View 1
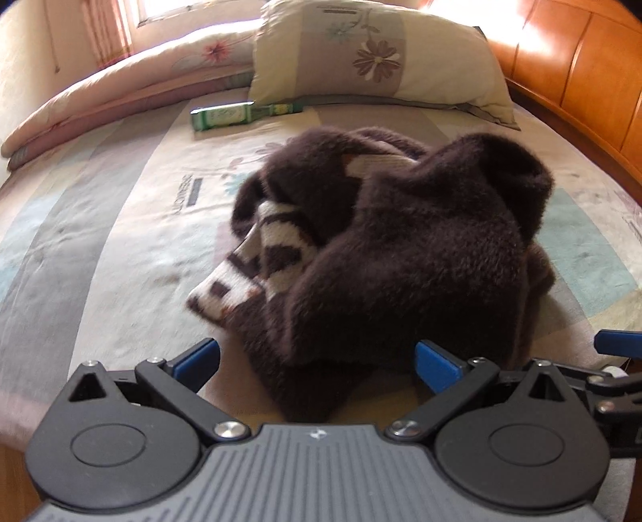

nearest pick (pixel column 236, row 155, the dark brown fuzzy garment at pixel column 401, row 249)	the dark brown fuzzy garment at pixel column 401, row 249
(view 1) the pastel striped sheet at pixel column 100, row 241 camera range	33.9cm
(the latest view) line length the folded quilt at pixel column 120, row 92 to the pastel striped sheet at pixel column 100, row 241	66.4cm
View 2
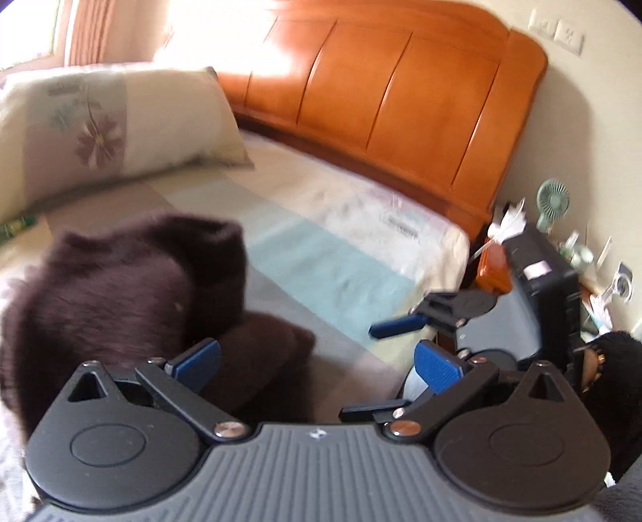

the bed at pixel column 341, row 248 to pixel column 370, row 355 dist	21.0cm
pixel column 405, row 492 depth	4.0cm
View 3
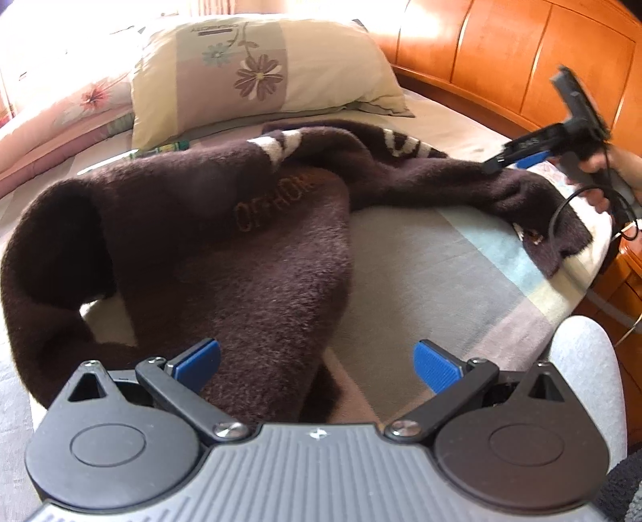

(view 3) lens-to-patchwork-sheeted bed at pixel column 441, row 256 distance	32.9cm
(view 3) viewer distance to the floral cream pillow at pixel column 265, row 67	51.0cm
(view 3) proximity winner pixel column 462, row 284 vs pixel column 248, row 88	pixel column 462, row 284
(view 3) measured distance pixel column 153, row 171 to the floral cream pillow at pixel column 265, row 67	42.9cm
